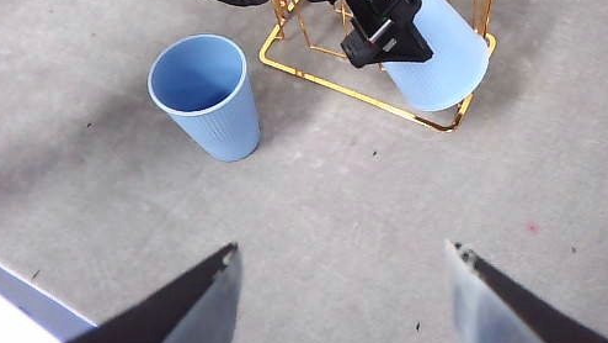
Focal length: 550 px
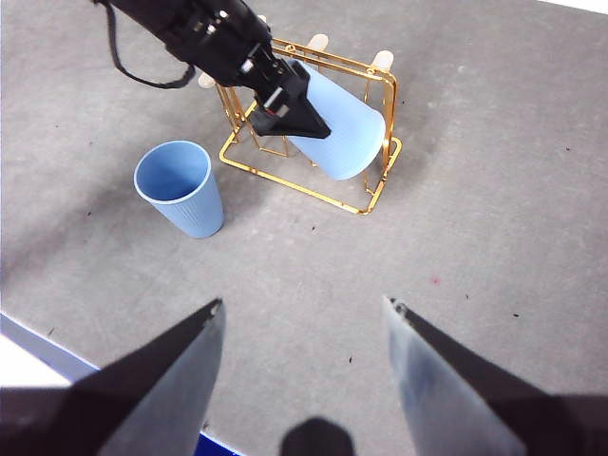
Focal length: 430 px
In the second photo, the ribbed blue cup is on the left.
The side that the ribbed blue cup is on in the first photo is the left.
